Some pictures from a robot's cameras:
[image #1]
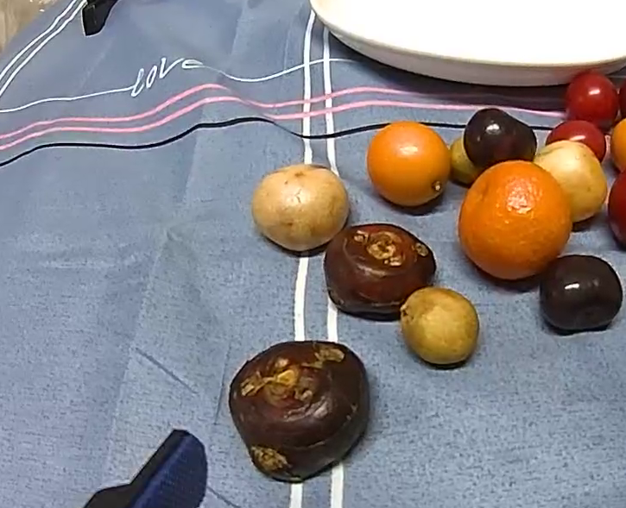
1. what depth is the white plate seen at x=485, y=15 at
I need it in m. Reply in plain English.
Roughly 0.363m.
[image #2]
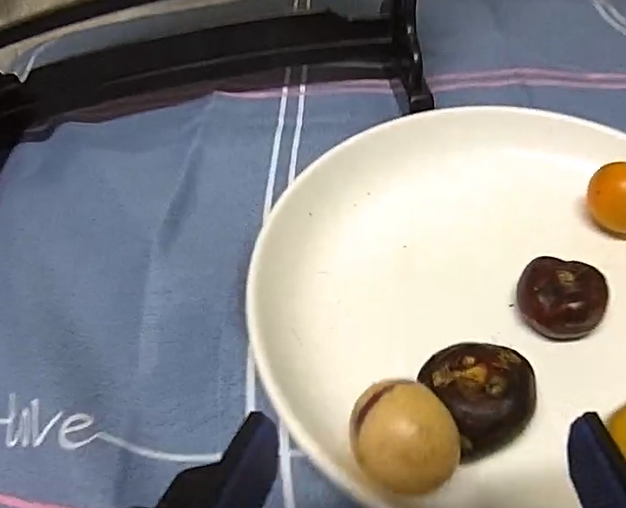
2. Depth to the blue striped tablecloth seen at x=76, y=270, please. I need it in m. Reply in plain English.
The camera is 0.283m from the blue striped tablecloth seen at x=76, y=270.
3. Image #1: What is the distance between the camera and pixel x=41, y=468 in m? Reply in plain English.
The camera is 0.175m from pixel x=41, y=468.
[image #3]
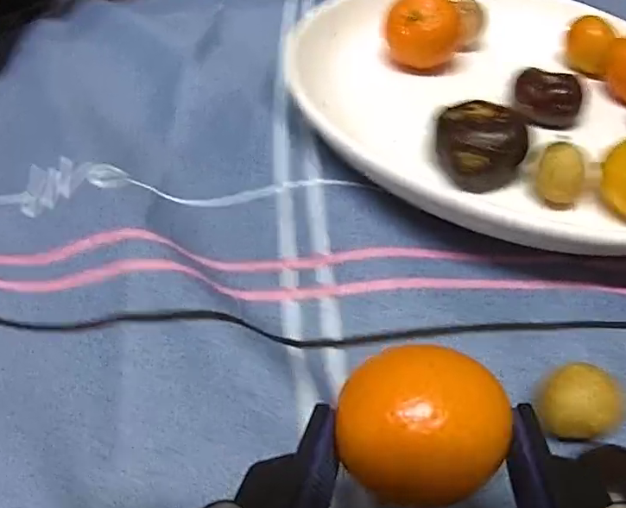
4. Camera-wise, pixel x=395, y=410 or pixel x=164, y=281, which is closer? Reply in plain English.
It looks like pixel x=395, y=410 is nearer.
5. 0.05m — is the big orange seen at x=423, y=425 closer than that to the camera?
no
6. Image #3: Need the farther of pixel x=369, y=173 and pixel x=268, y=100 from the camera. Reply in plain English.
Pixel x=268, y=100 lies farther out.
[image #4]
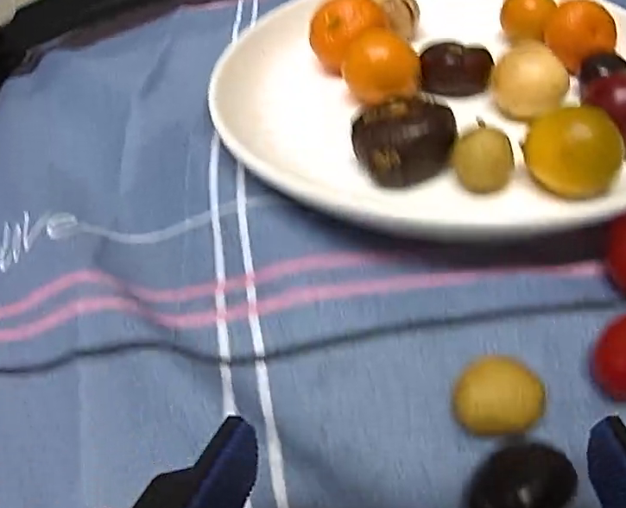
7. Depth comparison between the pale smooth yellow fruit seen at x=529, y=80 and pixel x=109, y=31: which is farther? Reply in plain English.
I'd go with pixel x=109, y=31.
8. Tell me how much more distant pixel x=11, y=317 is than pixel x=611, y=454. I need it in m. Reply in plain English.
Just about 0.133m.
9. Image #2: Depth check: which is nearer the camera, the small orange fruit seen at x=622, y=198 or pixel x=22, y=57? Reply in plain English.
It looks like the small orange fruit seen at x=622, y=198 is nearer.
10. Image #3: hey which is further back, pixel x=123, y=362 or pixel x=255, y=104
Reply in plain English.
Pixel x=255, y=104.
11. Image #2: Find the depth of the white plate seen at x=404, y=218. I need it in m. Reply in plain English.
I'd say 0.270m.
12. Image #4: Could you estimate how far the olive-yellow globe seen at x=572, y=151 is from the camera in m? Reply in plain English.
0.182m.
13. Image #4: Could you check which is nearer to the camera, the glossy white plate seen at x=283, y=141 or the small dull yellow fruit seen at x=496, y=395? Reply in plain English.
The small dull yellow fruit, it seems.
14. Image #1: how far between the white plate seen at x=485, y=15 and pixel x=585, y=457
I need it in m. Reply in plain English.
Straight line: 0.335m.
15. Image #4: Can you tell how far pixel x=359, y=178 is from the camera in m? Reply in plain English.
The camera is 0.230m from pixel x=359, y=178.
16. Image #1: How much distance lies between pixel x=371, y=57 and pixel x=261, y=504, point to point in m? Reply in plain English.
I get 0.252m.
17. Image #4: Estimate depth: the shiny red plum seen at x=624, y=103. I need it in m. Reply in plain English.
Approximately 0.194m.
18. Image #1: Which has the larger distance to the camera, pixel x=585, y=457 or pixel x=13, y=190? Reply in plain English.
Farther: pixel x=13, y=190
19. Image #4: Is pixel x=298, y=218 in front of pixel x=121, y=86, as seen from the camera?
yes
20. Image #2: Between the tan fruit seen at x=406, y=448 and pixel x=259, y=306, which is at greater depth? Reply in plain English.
Probably pixel x=259, y=306.
